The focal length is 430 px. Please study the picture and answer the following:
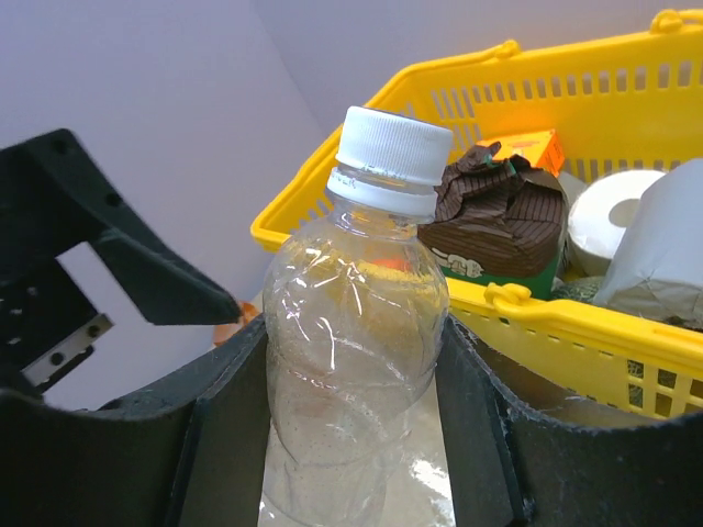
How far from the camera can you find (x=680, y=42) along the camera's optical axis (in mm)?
357

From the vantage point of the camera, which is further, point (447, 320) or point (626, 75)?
point (626, 75)

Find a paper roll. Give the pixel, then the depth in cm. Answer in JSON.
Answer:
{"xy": [613, 214], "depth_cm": 41.3}

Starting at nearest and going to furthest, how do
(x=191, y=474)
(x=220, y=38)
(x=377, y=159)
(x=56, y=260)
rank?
(x=191, y=474), (x=377, y=159), (x=56, y=260), (x=220, y=38)

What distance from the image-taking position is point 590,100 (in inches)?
17.15

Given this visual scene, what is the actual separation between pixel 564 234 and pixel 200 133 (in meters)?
0.593

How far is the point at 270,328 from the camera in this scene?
0.405ft

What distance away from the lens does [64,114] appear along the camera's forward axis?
577mm

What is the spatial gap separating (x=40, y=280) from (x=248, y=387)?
0.156 meters

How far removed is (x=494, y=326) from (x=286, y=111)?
25.35 inches

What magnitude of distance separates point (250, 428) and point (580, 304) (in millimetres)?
183

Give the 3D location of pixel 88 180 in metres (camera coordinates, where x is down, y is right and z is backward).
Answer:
(-0.041, -0.125, -0.196)

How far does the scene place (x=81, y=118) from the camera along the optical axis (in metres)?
0.591

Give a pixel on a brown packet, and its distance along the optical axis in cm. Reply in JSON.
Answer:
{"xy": [494, 209], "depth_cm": 30.4}

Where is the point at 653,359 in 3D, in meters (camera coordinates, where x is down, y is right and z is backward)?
(0.043, 0.140, -0.204)

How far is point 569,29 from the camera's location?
44.5 centimetres

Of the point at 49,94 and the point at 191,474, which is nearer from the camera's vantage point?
the point at 191,474

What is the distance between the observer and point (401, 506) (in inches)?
16.99

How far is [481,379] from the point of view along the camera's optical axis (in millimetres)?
88
